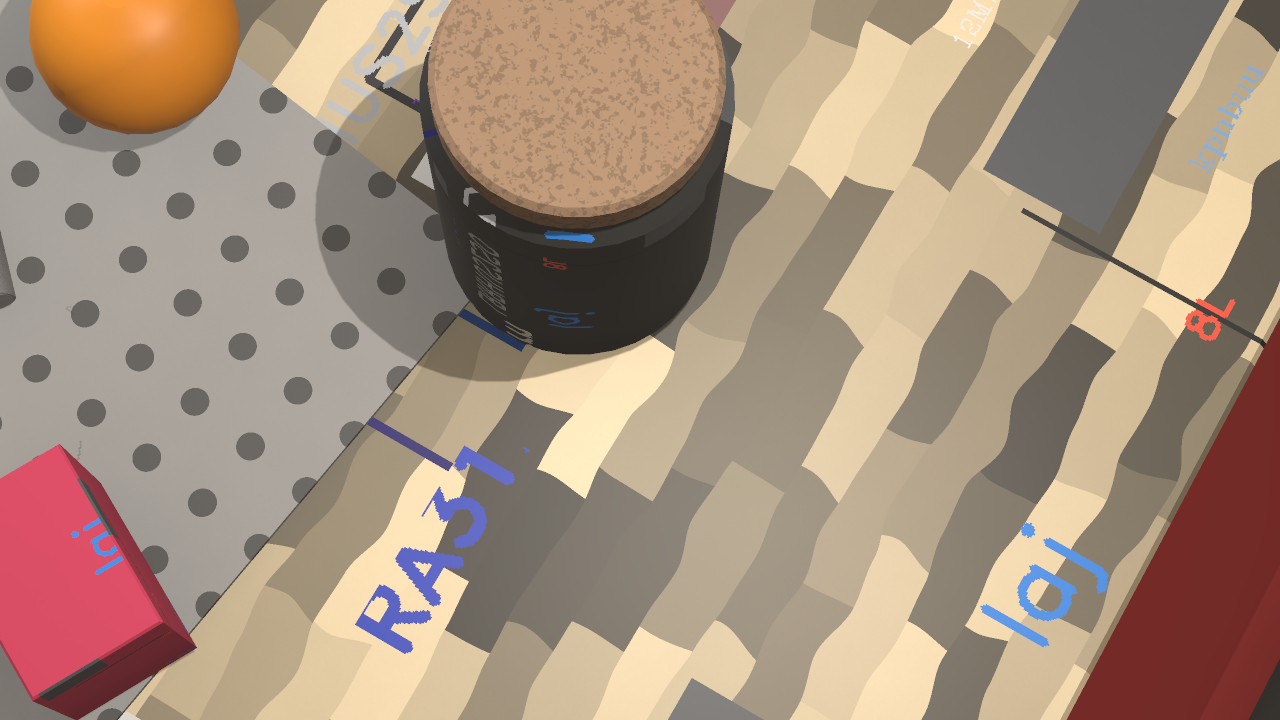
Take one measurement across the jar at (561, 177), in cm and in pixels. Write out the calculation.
Actual span ~ 8.1 cm
Edges: (432, 177), (722, 177)
Span in the image = 722 - 432 = 290 px
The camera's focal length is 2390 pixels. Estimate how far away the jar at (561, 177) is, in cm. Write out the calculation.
Depth = focal length * actual span / span in the image = 2390 * 8.1 / 290 = 66.8 cm
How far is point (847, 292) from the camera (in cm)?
79.7
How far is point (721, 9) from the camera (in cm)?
82.0
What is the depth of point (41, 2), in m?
0.757
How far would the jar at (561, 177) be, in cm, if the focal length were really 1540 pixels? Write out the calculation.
Depth = focal length * actual span / span in the image = 1540 * 8.1 / 290 = 43.0 cm
